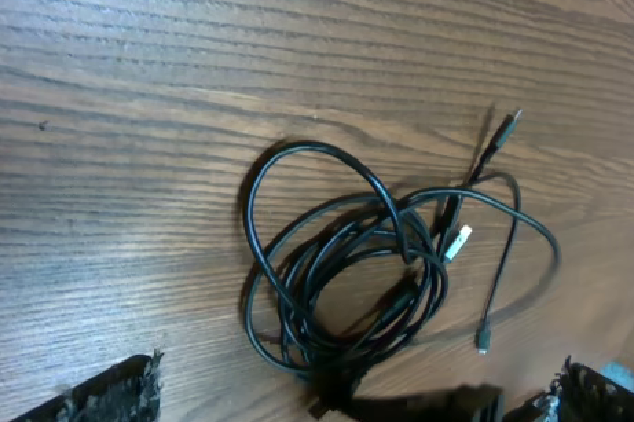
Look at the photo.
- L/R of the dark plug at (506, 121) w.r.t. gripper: right
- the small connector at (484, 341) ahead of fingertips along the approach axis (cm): 29.0
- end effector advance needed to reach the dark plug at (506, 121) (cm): 25.7
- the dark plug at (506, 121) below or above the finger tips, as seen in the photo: above
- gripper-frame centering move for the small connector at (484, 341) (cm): right 12.4 and down 23.8
